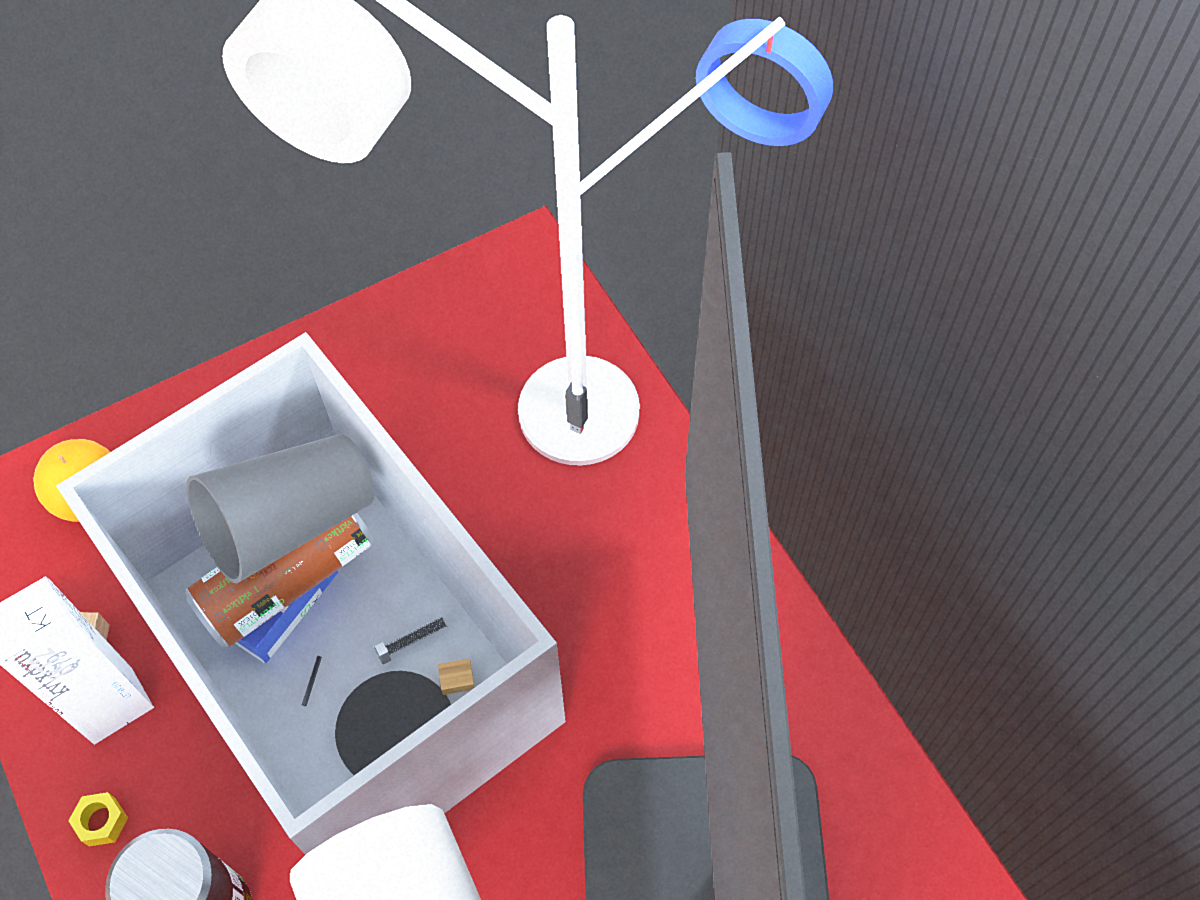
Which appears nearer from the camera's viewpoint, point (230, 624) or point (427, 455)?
point (230, 624)

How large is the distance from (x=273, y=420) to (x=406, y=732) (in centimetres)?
25.3

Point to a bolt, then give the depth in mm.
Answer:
(407, 640), 1054 mm

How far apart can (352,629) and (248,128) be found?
4.182ft

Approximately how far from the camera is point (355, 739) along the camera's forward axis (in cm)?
102.6

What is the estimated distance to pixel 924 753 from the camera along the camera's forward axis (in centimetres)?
102.4

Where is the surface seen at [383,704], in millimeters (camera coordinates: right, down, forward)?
(-162, 190, 1039)

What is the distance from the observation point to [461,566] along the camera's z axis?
0.973 meters

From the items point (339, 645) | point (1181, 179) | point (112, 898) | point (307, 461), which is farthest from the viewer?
point (339, 645)

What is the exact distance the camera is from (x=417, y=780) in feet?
2.985

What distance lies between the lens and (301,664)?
1.058 metres

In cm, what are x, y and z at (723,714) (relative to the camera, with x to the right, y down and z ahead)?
(6.6, 14.1, 74.1)

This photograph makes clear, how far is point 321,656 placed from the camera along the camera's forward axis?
1.061 metres

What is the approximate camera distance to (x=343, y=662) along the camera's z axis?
3.473ft

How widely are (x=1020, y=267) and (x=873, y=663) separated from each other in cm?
75.3

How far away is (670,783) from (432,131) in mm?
1363

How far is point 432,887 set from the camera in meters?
0.677

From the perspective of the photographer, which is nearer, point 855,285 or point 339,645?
point 339,645
